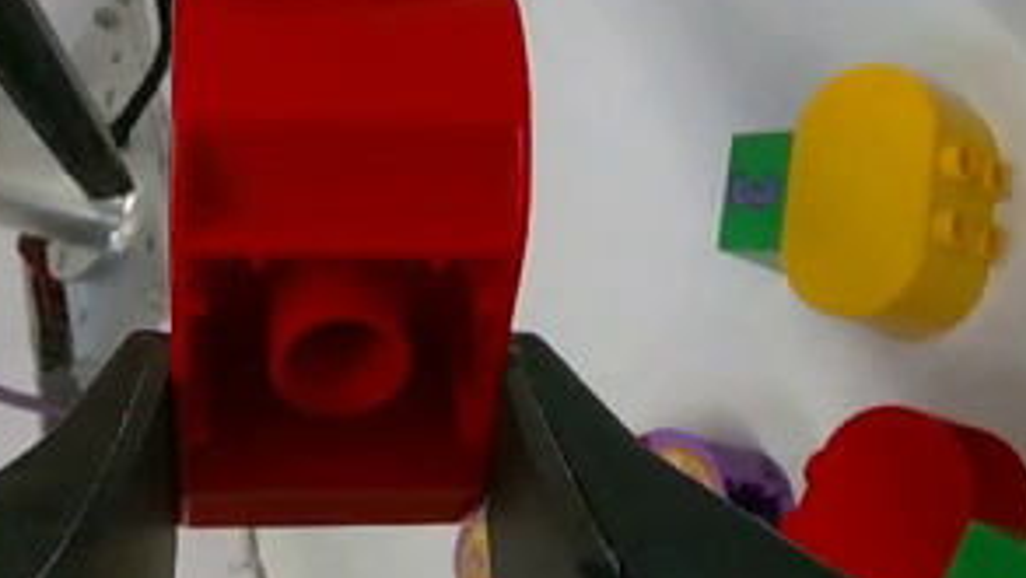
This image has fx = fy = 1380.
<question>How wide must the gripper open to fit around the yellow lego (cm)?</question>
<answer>4.8 cm</answer>
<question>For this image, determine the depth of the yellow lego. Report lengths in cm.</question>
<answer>32.0 cm</answer>
